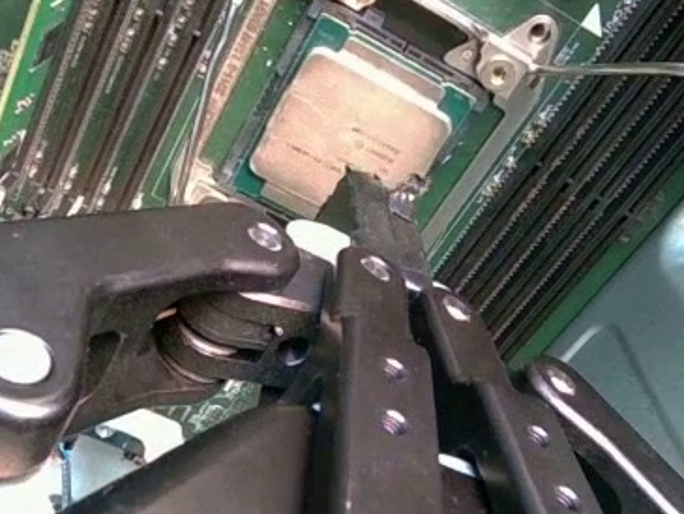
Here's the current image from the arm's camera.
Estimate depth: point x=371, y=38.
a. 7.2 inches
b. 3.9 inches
a.

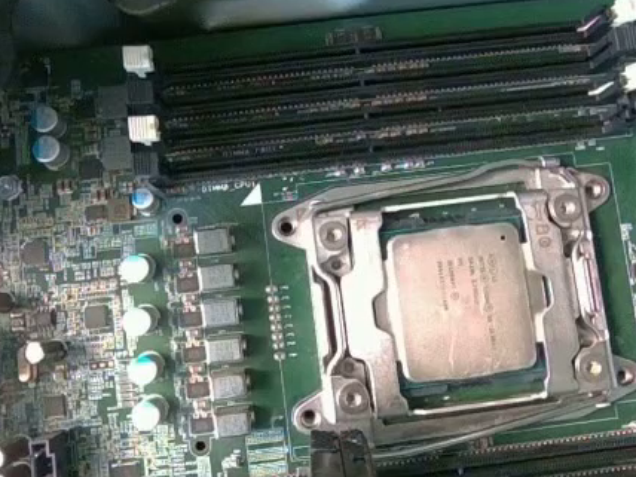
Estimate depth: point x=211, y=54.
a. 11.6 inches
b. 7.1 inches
b.

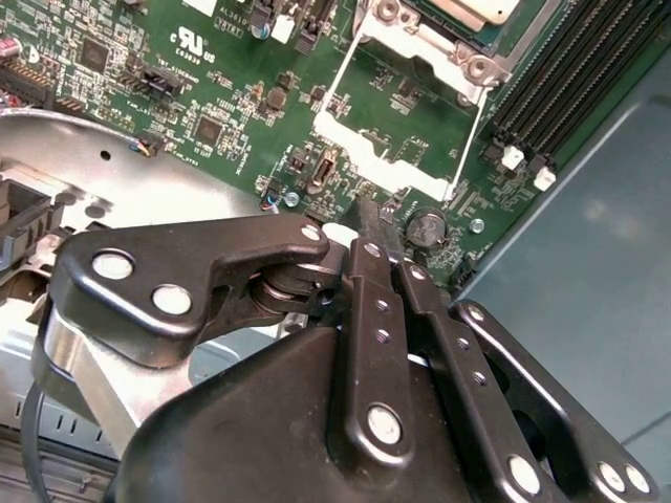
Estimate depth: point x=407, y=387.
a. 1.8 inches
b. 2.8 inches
b.

